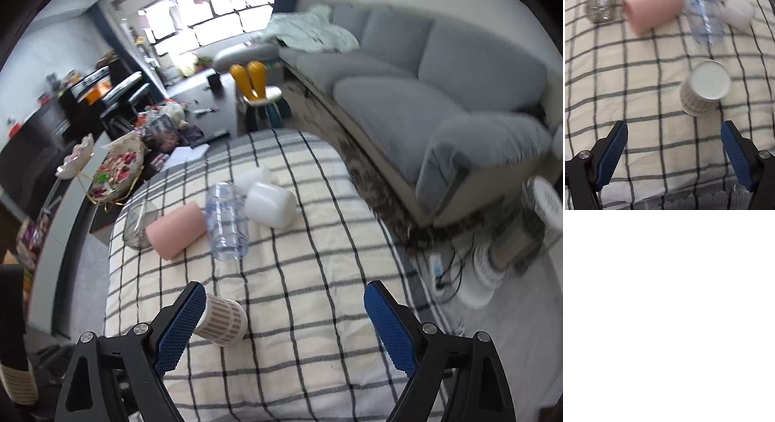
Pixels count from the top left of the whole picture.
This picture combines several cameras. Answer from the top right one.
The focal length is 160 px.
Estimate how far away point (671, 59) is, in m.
0.295
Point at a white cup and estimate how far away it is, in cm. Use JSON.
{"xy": [738, 11], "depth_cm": 27.7}
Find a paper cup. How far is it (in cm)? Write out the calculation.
Location: (704, 86)
Endpoints: (688, 76), (719, 101)
Span in the image = sqrt((719 - 688)^2 + (101 - 76)^2) = 40 px
Real span: about 4.9 cm
Distance from the camera = focal length * real span / span in the image = 160 * 4.9 / 40 = 19.6 cm
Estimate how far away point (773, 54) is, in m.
0.317
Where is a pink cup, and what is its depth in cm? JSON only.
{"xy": [653, 11], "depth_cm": 25.9}
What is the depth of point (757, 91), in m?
0.290
